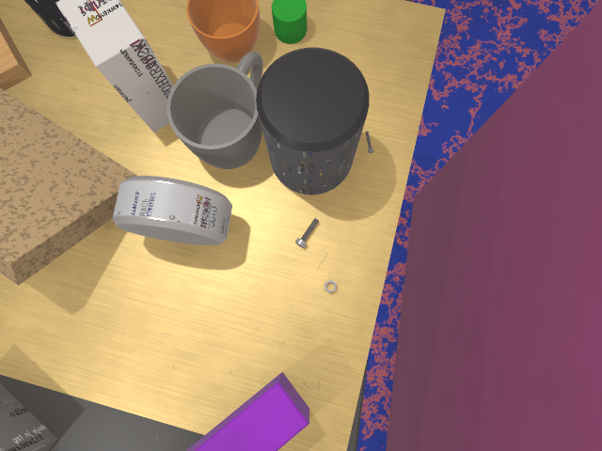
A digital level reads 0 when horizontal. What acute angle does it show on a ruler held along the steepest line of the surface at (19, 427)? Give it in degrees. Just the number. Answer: 90
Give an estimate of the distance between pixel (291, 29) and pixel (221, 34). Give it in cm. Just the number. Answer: 7
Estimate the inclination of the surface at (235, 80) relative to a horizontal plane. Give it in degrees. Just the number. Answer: 89
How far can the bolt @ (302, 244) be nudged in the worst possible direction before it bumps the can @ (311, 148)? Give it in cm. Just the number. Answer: 2
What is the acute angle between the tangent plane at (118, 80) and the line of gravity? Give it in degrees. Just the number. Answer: 0
